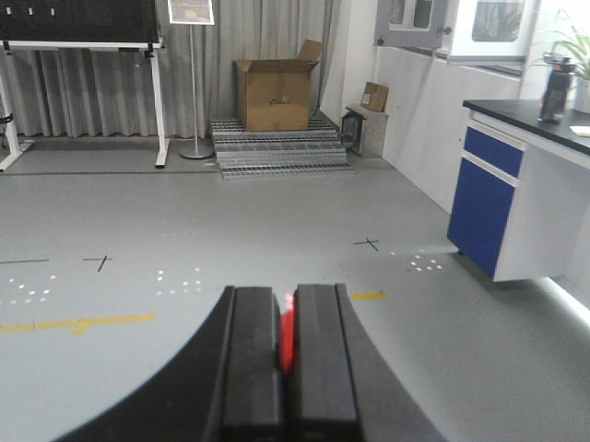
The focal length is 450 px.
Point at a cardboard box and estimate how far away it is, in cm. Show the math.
Position in the image: (373, 100)
Edges: (371, 110), (378, 84)
Size in pixels = √((378 − 371)² + (110 − 84)²) = 27 px
Physical size ≈ 19.7 cm
Depth = focal length × physical size ÷ size in pixels = 450 × 19.7 ÷ 27 = 328.3 cm
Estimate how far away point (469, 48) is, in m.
1.899
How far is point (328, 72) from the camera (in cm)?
388.2
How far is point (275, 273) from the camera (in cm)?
202.1
